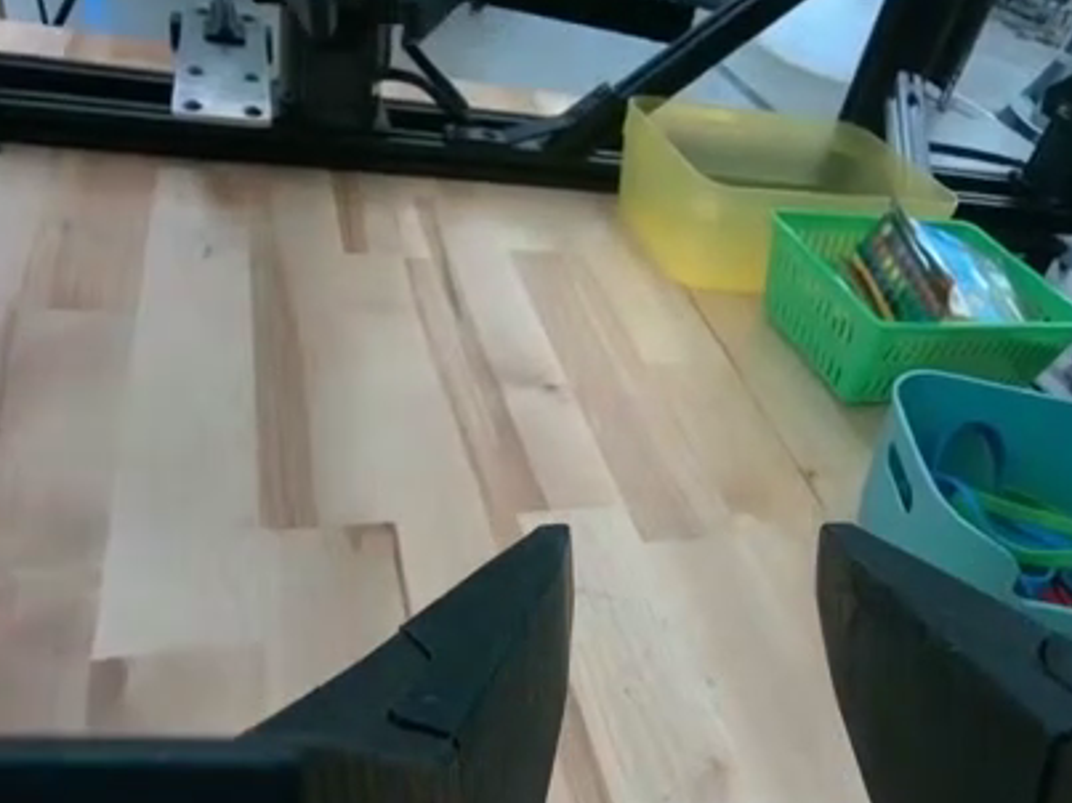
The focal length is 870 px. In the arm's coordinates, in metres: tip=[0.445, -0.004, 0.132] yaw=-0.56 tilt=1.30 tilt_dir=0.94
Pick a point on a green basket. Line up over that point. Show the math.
Green basket: pixel (863, 346)
Going straight down, the gripper lands: below the picture
Error right in the picture ≈ 0.131 m
Error up in the picture ≈ 0.265 m
Picture right, in the arm's axes = (cos(yaw), sin(yaw)) = (cos(-0.56), sin(-0.56)) = (0.847, -0.531)
Picture up, in the arm's axes = (-sin(yaw), cos(yaw)) = (0.531, 0.847)
Move = error right · picture right + error up · picture up = 0.131 · (0.847, -0.531) + 0.265 · (0.531, 0.847) = (0.252, 0.155) m
Goal = tip + move = (0.445, -0.004) + (0.252, 0.155) = (0.697, 0.151) m
Length of the move = √(0.252² + 0.155²) = 0.296 m
Lined up before the move (within 0.02 m)? 0.296 ≥ 0.02, so no
